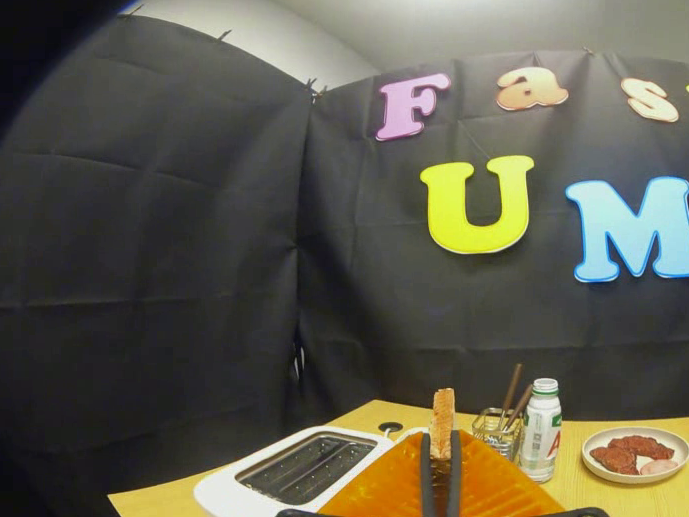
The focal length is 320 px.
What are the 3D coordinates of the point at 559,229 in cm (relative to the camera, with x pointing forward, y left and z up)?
(65.9, -51.3, 9.8)

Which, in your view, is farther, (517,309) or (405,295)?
(405,295)

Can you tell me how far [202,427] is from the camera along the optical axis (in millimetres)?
713

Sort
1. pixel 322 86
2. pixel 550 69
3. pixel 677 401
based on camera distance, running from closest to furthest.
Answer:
pixel 677 401 → pixel 550 69 → pixel 322 86

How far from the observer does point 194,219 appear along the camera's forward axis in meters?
0.824

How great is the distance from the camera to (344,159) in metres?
1.057

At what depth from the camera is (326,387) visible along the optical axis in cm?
95.0

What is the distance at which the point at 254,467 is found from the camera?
23.5 centimetres

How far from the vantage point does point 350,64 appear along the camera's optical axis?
162.7 centimetres

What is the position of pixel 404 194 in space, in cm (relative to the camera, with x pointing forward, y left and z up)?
(92.6, -16.8, 21.9)

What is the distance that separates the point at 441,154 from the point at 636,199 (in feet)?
1.880

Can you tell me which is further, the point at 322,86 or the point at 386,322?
the point at 322,86

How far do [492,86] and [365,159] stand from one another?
1.685ft

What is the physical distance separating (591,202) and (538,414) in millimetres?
618

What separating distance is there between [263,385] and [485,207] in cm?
86.6

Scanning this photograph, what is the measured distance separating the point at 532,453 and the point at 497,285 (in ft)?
1.617

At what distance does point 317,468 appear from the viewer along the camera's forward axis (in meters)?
0.245

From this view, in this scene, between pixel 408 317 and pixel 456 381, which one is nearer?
pixel 456 381

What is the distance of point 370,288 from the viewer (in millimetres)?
907

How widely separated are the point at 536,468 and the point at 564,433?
0.241m

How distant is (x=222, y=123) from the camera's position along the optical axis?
2.921ft

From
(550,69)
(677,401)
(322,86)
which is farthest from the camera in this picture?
(322,86)

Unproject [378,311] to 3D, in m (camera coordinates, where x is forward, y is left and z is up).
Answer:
(0.882, -0.093, -0.168)
